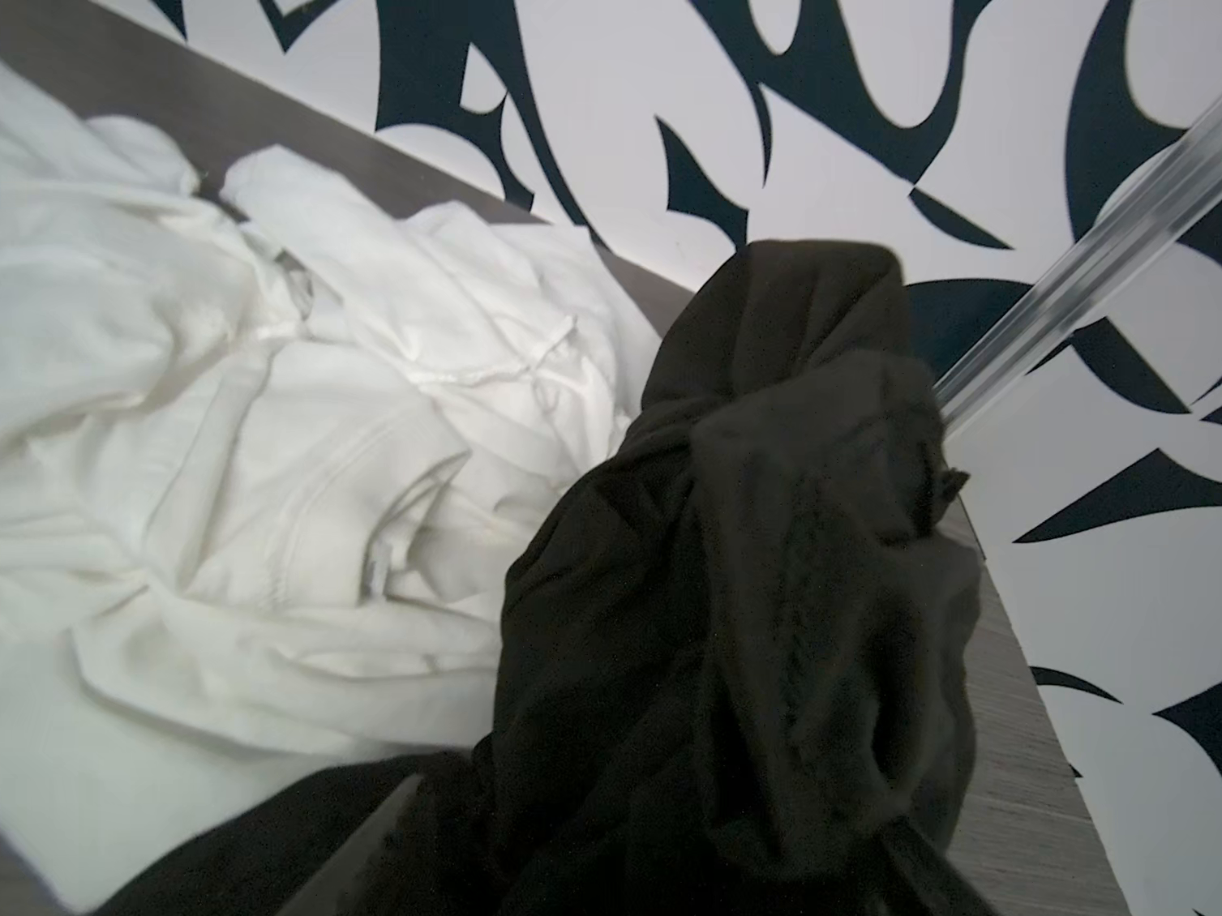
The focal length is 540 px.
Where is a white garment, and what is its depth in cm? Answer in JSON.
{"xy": [234, 468], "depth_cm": 16.7}
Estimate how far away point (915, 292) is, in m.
0.458
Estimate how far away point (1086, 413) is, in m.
0.416
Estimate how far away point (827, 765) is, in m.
0.077
